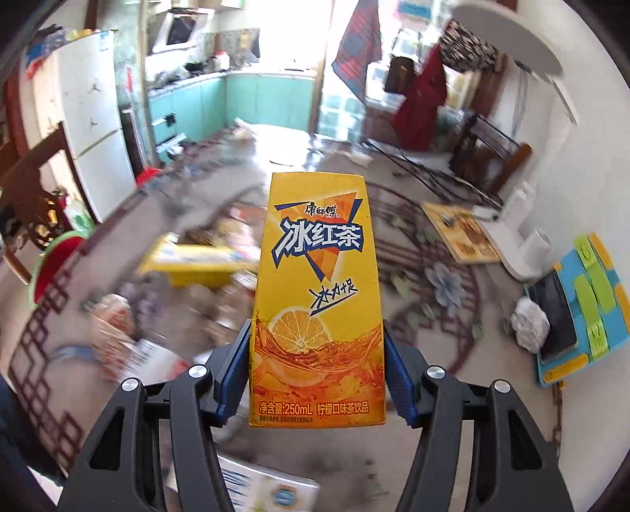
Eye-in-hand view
What's the distance to point column 369, row 201 from the camera position? No need to be exact. Write numbers in words. Forty-three centimetres.
What's the z-distance of point column 441, row 260 from the camera? No need to be exact. Write numbers in words. Thirty-five centimetres.
What's the distance from my viewpoint to point column 310, row 375? No need to be exact. Write numbers in words. Nine centimetres.
Depth difference? point column 232, row 79 vs. point column 373, row 104. No need to be exact. Write numbers in words. One hundred thirteen centimetres.
Could you estimate how far point column 248, row 174 is from the camera? No need to be exact. Write numbers in words. Forty-four centimetres.
Taking 20 centimetres as the threshold, is point column 414, row 192 beyond it from the camera? Yes.
